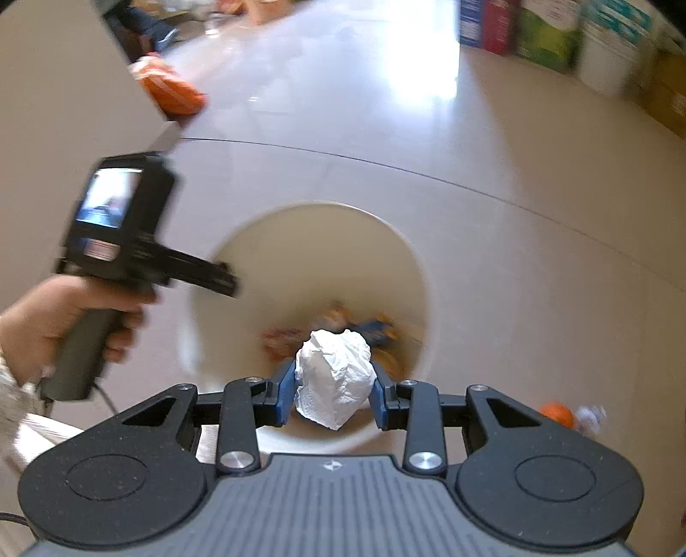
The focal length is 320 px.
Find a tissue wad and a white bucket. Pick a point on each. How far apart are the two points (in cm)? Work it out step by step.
Tissue wad: pixel (334, 372), depth ≈ 11.9 cm
White bucket: pixel (296, 260), depth ≈ 38.2 cm
Difference across the image ≈ 8.1 cm
Depth difference = 38.2 - 11.9 = 26.3 cm
Distance = √(difference across the image² + depth difference²) = √(8.1² + 26.3²) = 27.5 cm
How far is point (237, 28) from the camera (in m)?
1.264
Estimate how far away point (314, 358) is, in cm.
12.3
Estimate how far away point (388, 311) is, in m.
0.416
